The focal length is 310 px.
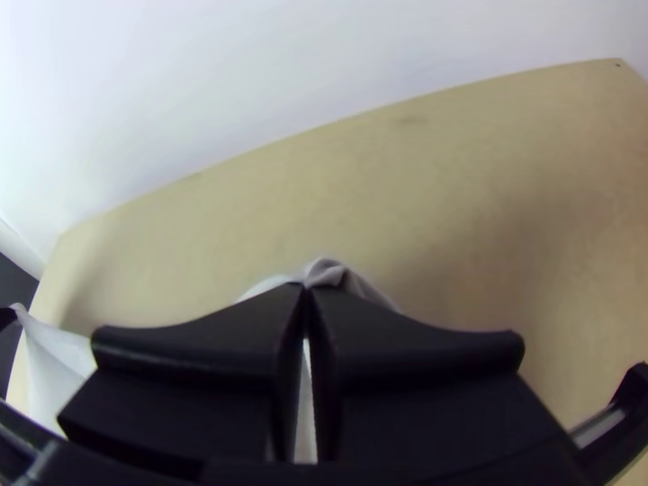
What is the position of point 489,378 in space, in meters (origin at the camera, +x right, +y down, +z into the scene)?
(0.027, 0.023, 0.042)

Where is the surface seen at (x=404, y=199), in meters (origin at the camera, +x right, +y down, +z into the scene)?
(0.064, -0.034, 0.239)

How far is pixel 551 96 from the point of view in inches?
8.62

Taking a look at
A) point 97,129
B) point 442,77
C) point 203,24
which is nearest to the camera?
point 203,24

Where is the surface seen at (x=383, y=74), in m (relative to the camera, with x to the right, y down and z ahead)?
(0.073, -0.194, 0.317)

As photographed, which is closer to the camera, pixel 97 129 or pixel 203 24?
pixel 203 24

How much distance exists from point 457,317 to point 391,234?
0.266ft

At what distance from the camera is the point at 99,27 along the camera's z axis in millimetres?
235

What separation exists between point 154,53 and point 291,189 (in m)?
0.245

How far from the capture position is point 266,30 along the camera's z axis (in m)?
0.272

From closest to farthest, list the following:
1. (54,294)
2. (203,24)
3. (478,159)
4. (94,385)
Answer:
(94,385), (478,159), (203,24), (54,294)

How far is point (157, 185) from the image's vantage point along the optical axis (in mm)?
474

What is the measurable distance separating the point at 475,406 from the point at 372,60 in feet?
1.157

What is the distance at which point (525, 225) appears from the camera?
0.594 ft

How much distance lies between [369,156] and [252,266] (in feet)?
0.488

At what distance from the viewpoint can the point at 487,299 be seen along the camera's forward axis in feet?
0.562

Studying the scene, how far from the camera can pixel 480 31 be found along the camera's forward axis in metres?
0.259

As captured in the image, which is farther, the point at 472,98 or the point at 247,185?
the point at 247,185

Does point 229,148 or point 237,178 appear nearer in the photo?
point 237,178

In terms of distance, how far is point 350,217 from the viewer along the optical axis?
0.252 m

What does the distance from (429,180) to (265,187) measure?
0.566 ft

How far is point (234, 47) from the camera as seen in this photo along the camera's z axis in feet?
0.942

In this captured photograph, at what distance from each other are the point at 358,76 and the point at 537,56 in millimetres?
245
